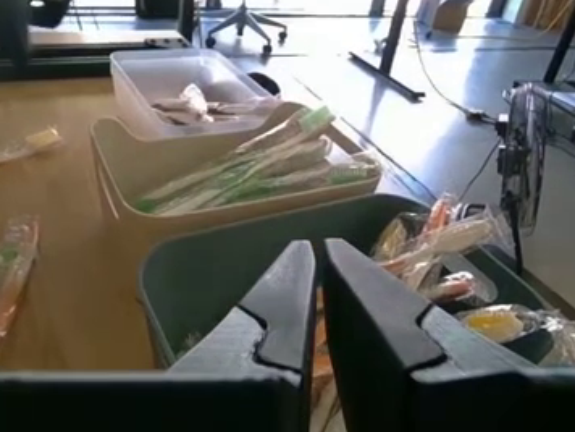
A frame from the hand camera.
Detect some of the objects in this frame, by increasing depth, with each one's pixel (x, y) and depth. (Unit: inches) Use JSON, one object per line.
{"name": "dark green plastic bin", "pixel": [188, 283], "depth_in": 11.9}
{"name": "beige plastic bin", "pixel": [128, 167], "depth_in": 16.4}
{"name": "wrapped toothbrush", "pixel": [304, 127], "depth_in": 17.1}
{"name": "clear plastic bin", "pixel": [141, 78], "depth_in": 22.7}
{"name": "black fan", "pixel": [524, 130], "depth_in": 69.7}

